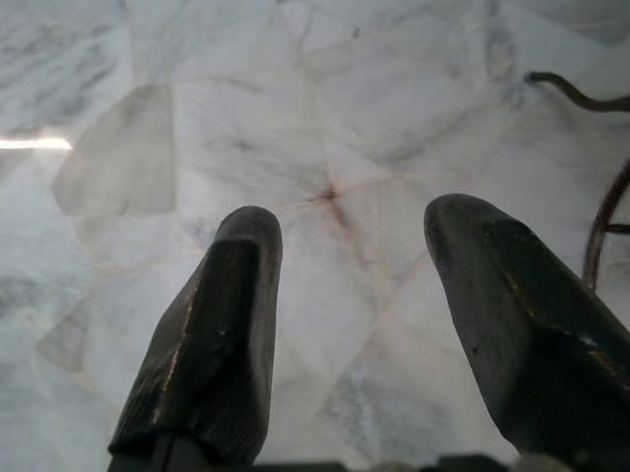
Depth reading at the point at (178, 142)? Measure in cm.
88.3 cm
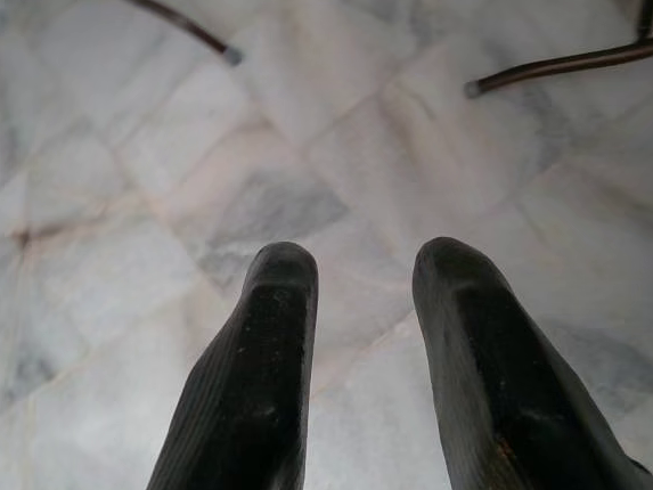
Depth reading at the point at (361, 429)? Measure in cm.
67.8 cm
